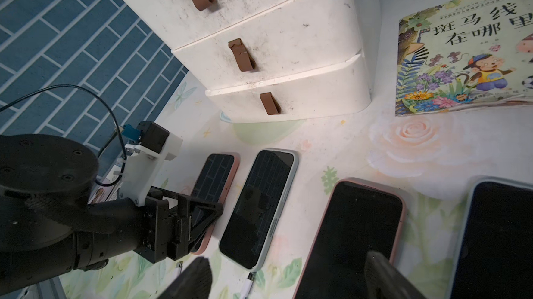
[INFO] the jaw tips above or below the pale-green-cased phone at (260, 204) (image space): below
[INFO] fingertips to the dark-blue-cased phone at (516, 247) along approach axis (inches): 1.7
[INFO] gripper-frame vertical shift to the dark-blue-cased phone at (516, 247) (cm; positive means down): 4.2
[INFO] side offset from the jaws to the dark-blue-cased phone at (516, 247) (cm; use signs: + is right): 17.4
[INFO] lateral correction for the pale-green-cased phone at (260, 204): left
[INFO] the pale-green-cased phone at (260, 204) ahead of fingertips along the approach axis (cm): 15.2
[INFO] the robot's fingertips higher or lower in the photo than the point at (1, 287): higher
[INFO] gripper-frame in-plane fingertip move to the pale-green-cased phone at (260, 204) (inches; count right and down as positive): [-1.3, 3.9]
